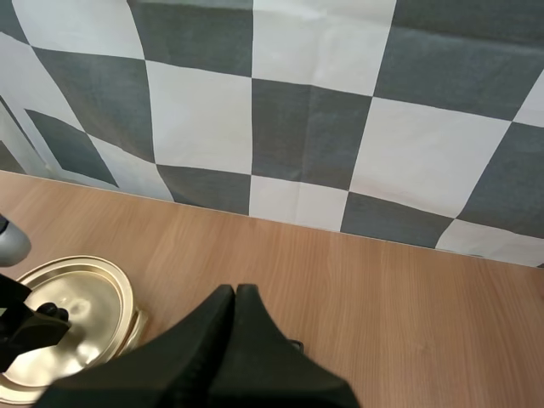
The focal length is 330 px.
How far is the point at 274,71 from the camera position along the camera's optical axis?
40.7 centimetres

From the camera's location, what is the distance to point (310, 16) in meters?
0.354

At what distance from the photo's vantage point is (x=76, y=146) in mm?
617

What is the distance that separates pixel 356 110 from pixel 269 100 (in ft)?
0.375

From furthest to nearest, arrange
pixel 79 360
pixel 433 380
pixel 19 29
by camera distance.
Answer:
pixel 19 29
pixel 433 380
pixel 79 360

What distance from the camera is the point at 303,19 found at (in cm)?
35.9

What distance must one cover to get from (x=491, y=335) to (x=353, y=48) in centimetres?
41.6

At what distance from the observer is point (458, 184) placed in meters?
0.433

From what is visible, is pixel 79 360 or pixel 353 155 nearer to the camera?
pixel 79 360

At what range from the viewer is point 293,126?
0.452 metres

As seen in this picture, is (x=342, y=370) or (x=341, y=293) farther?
(x=341, y=293)

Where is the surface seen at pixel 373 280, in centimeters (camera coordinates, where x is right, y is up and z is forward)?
(14.8, -10.9, 48.9)

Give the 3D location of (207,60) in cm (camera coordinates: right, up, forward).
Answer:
(-8.4, 18.7, 41.8)

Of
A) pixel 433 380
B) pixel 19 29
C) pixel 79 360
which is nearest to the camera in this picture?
pixel 79 360

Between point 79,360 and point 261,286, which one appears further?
point 261,286

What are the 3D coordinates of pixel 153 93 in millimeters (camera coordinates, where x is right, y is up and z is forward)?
(-172, 163, 468)

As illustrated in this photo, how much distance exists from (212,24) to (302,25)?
10.8cm

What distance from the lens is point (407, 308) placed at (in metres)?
0.464

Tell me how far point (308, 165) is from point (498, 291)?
1.111 ft

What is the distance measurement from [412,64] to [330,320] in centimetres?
33.3

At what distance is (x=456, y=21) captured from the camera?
31.6 cm

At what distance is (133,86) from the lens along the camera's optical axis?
18.40 inches

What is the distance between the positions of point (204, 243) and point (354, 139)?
275mm
